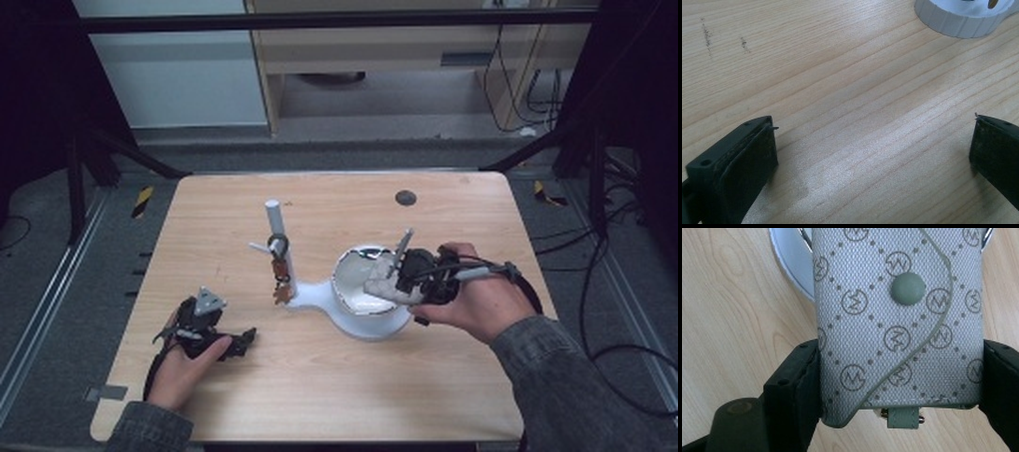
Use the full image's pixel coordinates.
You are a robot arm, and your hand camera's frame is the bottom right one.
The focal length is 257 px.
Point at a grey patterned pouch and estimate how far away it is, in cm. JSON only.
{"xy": [896, 299], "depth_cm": 8.0}
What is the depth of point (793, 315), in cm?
22.1
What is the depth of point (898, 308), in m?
0.081
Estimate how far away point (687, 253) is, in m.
0.192
